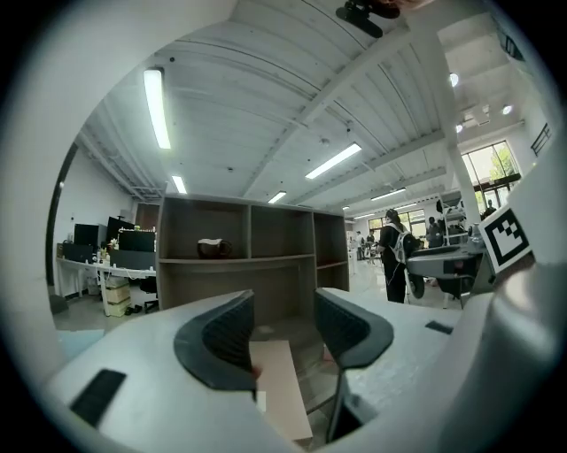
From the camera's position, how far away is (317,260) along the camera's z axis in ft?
2.598

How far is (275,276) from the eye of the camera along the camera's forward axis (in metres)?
0.640

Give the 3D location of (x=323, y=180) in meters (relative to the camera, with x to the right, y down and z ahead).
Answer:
(1.108, -1.282, 3.626)

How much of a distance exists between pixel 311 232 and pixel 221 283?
47.6 cm

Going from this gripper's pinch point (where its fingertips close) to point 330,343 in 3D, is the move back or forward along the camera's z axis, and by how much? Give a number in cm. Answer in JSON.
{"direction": "back", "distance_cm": 4.3}

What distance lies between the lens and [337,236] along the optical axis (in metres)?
0.809

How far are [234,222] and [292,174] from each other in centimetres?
302.4

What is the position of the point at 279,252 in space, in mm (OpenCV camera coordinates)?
(-27, 143, 676)

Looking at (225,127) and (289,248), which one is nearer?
(289,248)

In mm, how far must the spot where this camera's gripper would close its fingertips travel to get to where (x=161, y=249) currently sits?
479

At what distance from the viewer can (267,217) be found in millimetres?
675

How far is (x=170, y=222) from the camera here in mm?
421

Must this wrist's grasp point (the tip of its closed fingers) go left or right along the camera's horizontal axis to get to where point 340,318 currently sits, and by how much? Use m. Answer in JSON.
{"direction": "right", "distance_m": 0.023}

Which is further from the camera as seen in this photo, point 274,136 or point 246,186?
point 246,186

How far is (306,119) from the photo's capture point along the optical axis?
1528mm

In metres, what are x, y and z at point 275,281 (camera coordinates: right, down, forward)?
(-0.044, 0.285, 0.637)

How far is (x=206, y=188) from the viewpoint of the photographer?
357.7cm

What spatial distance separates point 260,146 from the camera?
89.16 inches

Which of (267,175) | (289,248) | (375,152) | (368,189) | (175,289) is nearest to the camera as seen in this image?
(175,289)

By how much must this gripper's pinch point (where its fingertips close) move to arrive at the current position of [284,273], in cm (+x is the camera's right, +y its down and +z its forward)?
(-0.8, 20.0, 55.6)

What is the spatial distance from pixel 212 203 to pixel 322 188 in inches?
154.76

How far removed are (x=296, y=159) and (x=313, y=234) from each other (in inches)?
99.22

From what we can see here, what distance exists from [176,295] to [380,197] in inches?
206.78

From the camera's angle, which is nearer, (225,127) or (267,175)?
(225,127)

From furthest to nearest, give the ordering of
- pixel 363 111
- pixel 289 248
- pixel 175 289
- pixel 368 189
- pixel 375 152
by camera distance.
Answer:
pixel 368 189
pixel 375 152
pixel 363 111
pixel 289 248
pixel 175 289

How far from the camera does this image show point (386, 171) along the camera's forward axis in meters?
2.942

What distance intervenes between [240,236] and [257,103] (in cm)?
188.1
